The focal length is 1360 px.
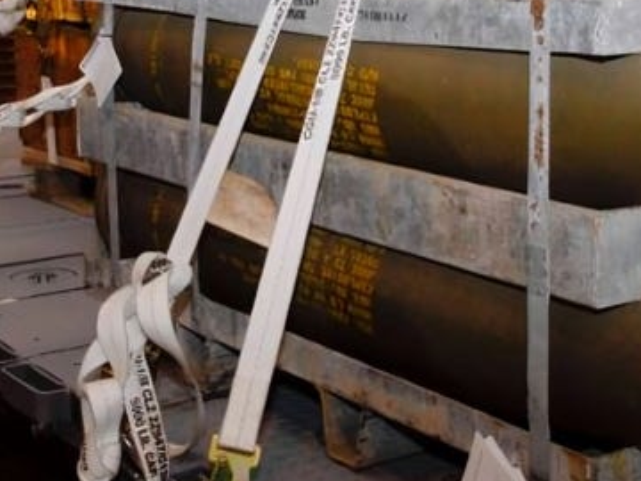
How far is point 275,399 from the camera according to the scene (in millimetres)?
2993

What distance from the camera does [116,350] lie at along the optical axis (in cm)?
252

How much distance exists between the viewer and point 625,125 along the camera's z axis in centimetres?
202

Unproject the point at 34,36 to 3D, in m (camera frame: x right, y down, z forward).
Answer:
(-1.01, -0.72, 4.81)

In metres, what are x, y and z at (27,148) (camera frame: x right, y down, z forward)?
(-1.09, -0.34, 5.06)

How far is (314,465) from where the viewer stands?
2636 mm

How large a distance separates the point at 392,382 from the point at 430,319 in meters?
0.22

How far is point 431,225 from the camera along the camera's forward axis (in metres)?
2.34

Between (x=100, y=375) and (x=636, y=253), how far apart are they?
138cm

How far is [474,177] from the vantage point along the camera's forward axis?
2304 millimetres

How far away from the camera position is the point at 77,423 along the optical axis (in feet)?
9.44

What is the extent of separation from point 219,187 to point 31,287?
3.80 feet

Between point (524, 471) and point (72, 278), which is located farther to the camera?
point (72, 278)

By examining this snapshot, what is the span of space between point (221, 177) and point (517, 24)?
2.65ft

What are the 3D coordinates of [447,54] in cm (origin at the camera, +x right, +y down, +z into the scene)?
(22, -32, 231)

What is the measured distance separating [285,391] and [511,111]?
1.09m

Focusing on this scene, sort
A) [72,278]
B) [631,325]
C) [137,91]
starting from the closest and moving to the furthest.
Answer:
1. [631,325]
2. [137,91]
3. [72,278]

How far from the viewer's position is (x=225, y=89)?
2849 mm

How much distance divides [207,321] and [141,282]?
0.50 meters

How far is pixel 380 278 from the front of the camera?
8.08 feet

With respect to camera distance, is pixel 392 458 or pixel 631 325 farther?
pixel 392 458

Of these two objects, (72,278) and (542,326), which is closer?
(542,326)

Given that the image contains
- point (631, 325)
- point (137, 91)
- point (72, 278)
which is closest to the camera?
point (631, 325)
